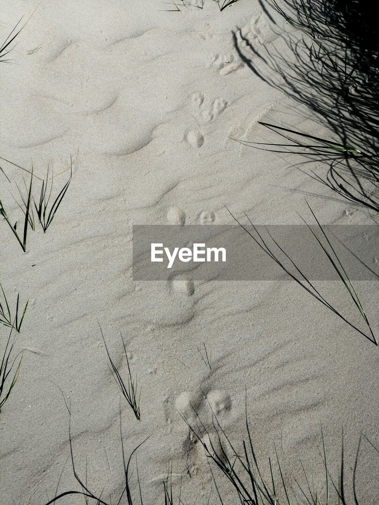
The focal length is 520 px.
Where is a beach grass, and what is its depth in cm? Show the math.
Position in the image: (131, 381)
Opposite edges: (99, 324), (140, 418)
Span in the image = sqrt((140 - 99)^2 + (418 - 324)^2) = 103 px
Real span: about 19.0 cm
Distance = focal length * real span / span in the image = 520 * 19.0 / 103 = 95.9 cm
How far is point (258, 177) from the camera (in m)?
1.196
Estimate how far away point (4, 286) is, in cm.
105.5
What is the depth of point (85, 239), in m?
1.108
